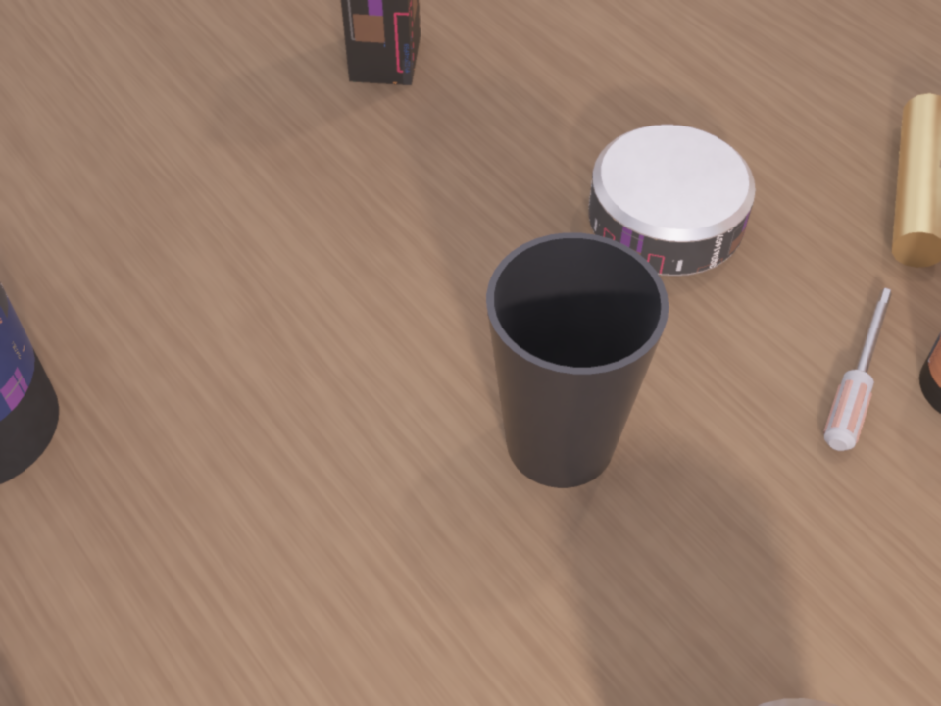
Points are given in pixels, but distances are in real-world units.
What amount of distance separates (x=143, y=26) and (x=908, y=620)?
1.840 feet

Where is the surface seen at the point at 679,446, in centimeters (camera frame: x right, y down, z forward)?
(9.9, 4.4, 54.7)

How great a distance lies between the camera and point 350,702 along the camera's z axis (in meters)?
0.47

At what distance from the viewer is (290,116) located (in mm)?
683

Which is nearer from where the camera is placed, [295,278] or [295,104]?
[295,278]

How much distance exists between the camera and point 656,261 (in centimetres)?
59.8

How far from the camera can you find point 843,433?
535mm

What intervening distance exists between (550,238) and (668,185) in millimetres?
142

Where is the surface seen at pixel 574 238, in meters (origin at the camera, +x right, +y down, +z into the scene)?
(0.044, -0.048, 0.484)

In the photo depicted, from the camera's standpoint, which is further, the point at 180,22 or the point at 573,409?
the point at 180,22

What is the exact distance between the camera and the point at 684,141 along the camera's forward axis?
62.0 centimetres

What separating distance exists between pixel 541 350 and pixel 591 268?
54mm

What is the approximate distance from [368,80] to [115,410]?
26.2cm

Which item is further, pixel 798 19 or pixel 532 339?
pixel 798 19

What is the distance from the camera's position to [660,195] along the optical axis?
59.6 centimetres

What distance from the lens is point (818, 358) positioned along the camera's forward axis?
57.8cm

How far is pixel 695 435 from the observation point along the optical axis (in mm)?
550
